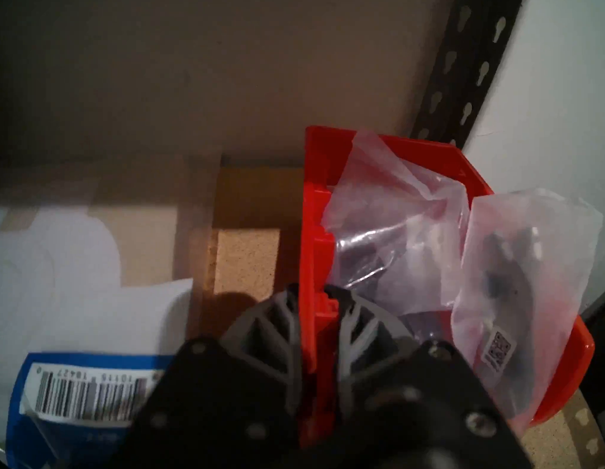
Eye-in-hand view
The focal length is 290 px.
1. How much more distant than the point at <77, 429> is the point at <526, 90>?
20.0 centimetres.
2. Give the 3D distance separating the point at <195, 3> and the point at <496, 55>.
24.3 centimetres.
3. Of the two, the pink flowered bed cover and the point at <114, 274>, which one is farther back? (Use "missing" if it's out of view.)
missing
